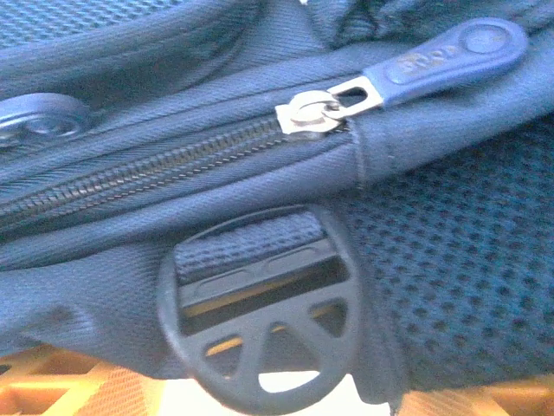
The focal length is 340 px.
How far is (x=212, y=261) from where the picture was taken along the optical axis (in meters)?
0.07

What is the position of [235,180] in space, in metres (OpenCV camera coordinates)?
(-0.009, -0.006, 0.075)

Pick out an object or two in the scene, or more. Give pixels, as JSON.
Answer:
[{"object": "buckle", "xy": [260, 311]}]

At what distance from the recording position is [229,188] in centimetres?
7.4

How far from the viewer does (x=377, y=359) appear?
63 millimetres

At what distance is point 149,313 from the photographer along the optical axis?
6.5cm

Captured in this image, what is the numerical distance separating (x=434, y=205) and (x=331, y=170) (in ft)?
0.10

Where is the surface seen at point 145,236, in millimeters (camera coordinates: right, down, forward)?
(-27, 6, 72)

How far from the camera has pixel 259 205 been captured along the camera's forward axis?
75 mm

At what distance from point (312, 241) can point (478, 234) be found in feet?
0.13

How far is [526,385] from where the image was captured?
5.9 cm

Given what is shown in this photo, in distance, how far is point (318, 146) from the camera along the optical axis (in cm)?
7.5

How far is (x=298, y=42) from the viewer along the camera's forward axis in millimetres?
82

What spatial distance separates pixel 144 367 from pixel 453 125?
3.17 inches

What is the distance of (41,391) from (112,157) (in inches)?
1.79
